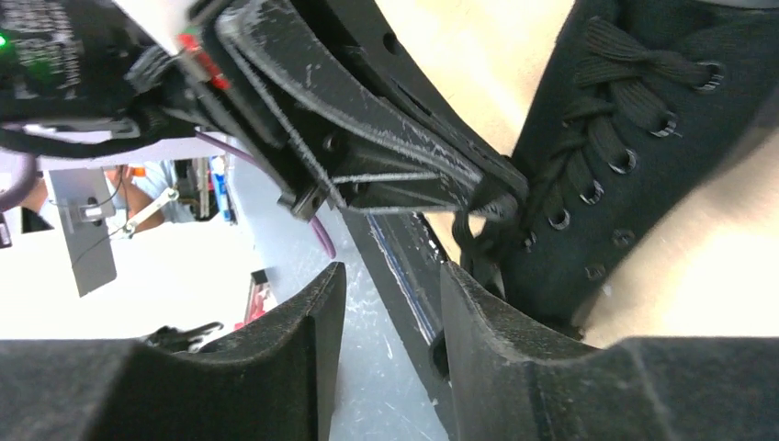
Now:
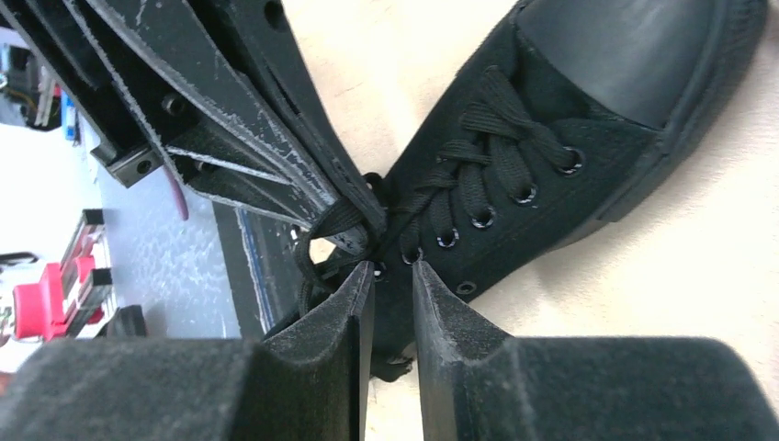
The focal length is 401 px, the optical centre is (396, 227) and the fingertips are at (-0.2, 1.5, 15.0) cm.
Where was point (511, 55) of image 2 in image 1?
[610, 1]
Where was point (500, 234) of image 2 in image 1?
[646, 173]
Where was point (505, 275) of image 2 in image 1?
[663, 214]
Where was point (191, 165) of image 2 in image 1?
[350, 190]
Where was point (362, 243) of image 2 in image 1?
[513, 209]
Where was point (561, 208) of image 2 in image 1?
[711, 127]
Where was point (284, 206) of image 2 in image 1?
[434, 199]
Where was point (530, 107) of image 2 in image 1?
[645, 40]
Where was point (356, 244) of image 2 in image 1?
[508, 211]
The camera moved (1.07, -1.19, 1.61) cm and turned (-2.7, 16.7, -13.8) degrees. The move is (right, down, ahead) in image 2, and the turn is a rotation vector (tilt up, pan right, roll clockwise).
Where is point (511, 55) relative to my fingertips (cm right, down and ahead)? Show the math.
Same point in image 1: (610, 1)
Lens distortion: small, but the shift is too small to rely on once the turn is undone
Depth ~ 14.1 cm
Right of the camera = (x - centre x) * depth / focal length = (511 - 396) * 14.1 / 401 = 4.0 cm
Down from the camera = (y - centre y) * depth / focal length = (55 - 227) * 14.1 / 401 = -6.0 cm
From the fingertips = (right, down, depth) - fingertips = (4.0, -6.0, 14.1) - (-0.2, 1.5, 15.0) = (4.2, -7.5, -0.9) cm
Between the fingers? no
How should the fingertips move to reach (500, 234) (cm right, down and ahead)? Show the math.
Same point in image 1: (646, 173)
Lens distortion: small
Corrected for the turn = (646, 173) rotated by (2.7, -16.7, 13.8) degrees = (514, 203)
Shift in y = 203 - 234 = -31 px
Pixels from centre = 203 - 227 = -24 px
Depth = (focal length * move down - pixels from centre * move ahead) / shift = (401 * (-1.19) - (-24) * 1.61) / (-31) = (-477.19 - (-38.64)) / (-31) = -438.55 / (-31) = 14.1 cm
Right of the camera = (x - centre x) * depth / focal length = (500 - 396) * 14.1 / 401 = 3.7 cm
Down from the camera = (y - centre y) * depth / focal length = (234 - 227) * 14.1 / 401 = 0.2 cm
From the fingertips = (right, down, depth) - fingertips = (3.7, 0.2, 14.1) - (-0.2, 1.5, 15.0) = (3.9, -1.3, -0.9) cm
Between the fingers? maybe
